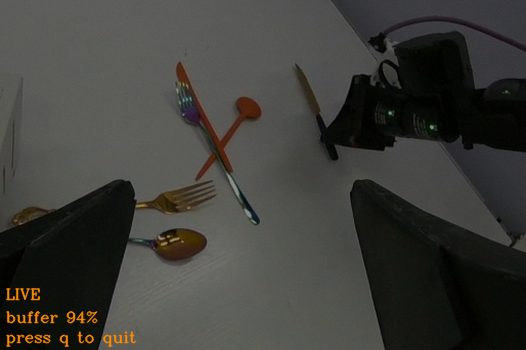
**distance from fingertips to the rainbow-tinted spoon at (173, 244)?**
29 centimetres.

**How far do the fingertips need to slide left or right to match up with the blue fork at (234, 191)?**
2 centimetres to the left.

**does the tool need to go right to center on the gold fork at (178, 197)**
No.

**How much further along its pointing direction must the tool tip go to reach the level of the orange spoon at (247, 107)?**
32 centimetres.

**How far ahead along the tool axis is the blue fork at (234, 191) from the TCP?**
18 centimetres.

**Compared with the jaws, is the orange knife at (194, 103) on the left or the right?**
Left.

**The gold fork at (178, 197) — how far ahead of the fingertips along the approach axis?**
16 centimetres.

